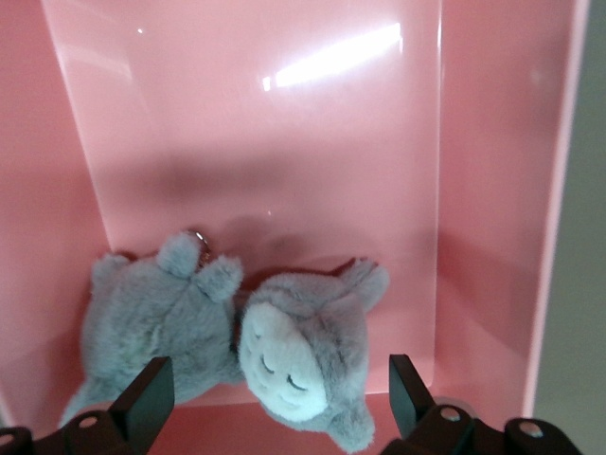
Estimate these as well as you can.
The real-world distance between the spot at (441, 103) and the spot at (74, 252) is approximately 24 cm.
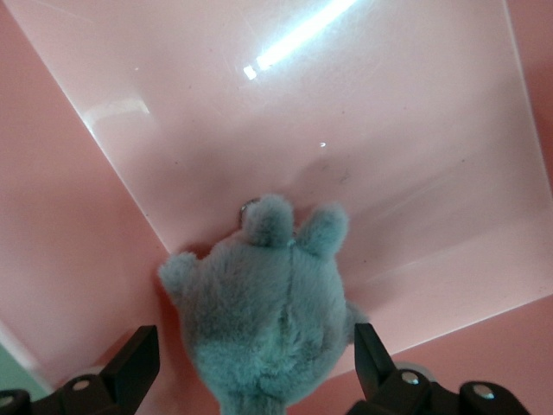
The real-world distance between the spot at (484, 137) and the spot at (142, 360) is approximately 20 cm.
